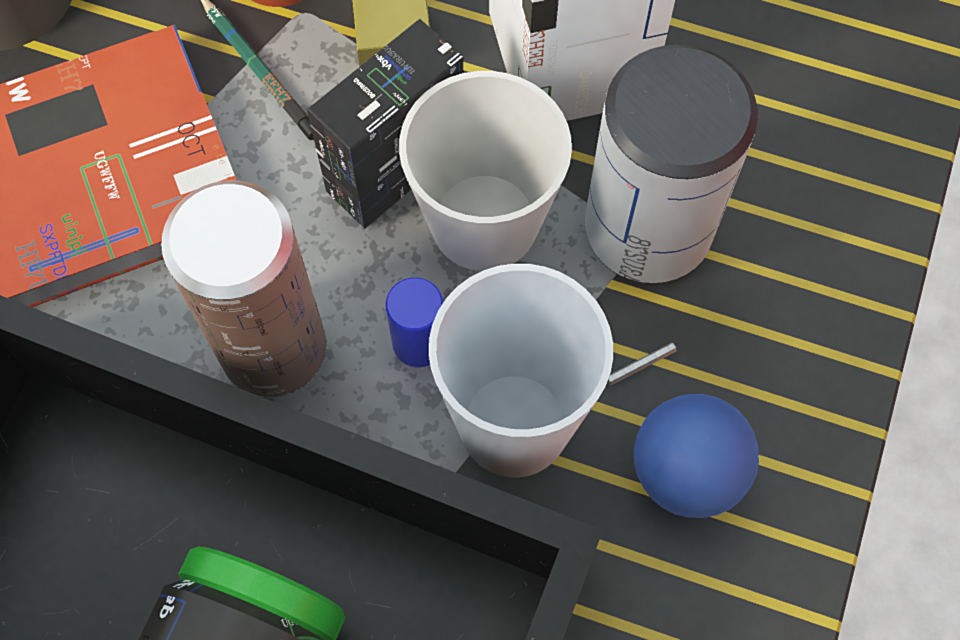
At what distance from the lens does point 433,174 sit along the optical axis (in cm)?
65.6

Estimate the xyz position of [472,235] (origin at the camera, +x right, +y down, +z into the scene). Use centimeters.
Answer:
(-0.3, -3.9, 60.9)

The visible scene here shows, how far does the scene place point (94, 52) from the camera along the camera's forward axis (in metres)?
0.695

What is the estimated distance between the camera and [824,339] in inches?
25.80

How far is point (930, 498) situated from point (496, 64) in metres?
0.973

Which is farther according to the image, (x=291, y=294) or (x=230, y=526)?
(x=230, y=526)

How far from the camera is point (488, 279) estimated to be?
55.3cm

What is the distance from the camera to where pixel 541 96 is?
0.612 metres

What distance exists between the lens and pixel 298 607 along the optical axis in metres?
0.536

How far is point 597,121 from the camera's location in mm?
700

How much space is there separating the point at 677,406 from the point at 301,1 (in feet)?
1.037

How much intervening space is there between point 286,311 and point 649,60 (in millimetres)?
191

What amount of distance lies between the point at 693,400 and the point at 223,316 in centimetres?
21.2

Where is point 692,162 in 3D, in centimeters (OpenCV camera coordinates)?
(8.9, -6.6, 55.4)

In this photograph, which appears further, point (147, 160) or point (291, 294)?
point (147, 160)

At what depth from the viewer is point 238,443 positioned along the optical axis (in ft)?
1.975

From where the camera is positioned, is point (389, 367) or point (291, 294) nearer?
point (291, 294)
